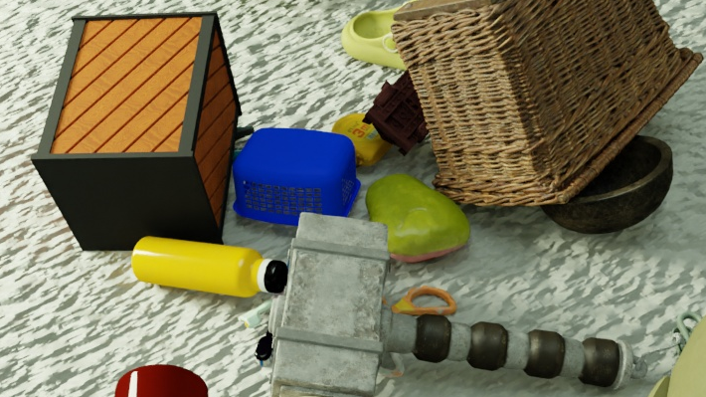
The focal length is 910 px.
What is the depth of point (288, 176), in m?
0.845
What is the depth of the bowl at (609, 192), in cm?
82.1
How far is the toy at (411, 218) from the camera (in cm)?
84.0
